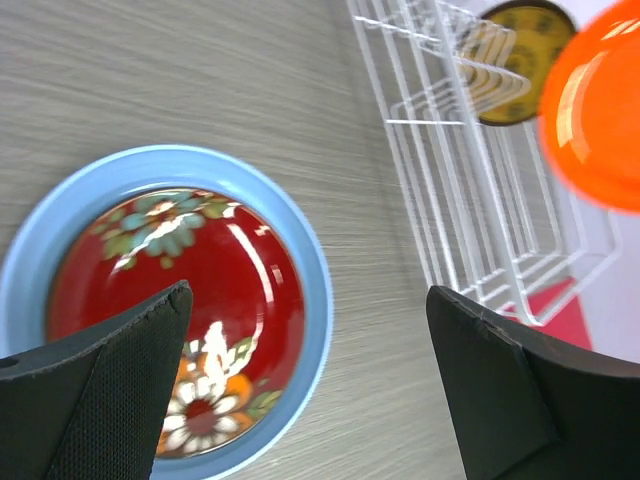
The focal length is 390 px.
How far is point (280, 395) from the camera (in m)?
0.262
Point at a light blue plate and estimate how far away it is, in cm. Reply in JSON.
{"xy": [132, 172], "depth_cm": 23.0}
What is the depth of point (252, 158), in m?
0.311
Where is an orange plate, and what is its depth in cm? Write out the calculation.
Pixel: (590, 105)
Edge pixels: (589, 25), (589, 197)
Size in the image = 197 - 25 = 172 px
Actual size ≈ 11.7 cm
Distance from the camera = focal length · actual size / size in the image = 390 · 11.7 / 172 = 26.5 cm
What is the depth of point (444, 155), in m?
0.492
